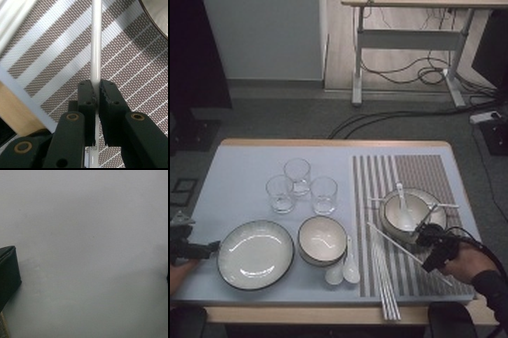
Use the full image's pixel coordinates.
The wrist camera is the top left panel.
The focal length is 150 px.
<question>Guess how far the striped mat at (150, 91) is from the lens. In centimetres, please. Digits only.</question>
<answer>14.0</answer>
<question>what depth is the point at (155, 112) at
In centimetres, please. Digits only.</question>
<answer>14.4</answer>
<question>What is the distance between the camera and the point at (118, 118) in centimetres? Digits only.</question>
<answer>7.5</answer>
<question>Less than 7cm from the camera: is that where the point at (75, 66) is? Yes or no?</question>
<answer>no</answer>
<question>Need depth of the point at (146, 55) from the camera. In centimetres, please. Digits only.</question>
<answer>13.4</answer>
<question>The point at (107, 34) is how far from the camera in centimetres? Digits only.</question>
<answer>13.2</answer>
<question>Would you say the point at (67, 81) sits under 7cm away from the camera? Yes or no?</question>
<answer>no</answer>
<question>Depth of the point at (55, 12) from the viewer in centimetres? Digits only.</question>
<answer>13.0</answer>
